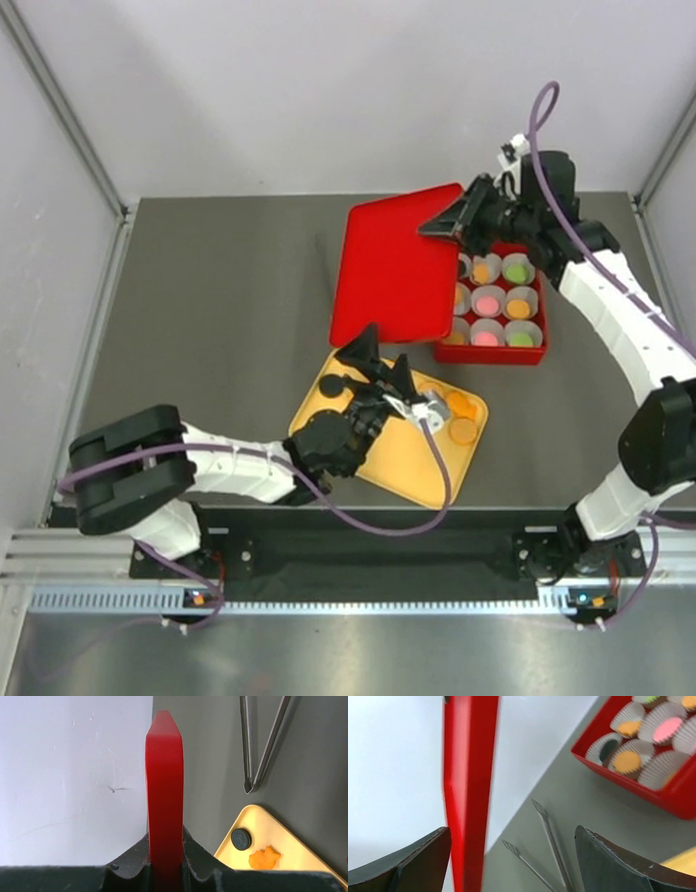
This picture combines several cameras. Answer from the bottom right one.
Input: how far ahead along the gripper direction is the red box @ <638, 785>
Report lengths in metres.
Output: Approximately 0.125 m.
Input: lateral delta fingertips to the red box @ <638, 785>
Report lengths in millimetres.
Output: Right by 153 mm.
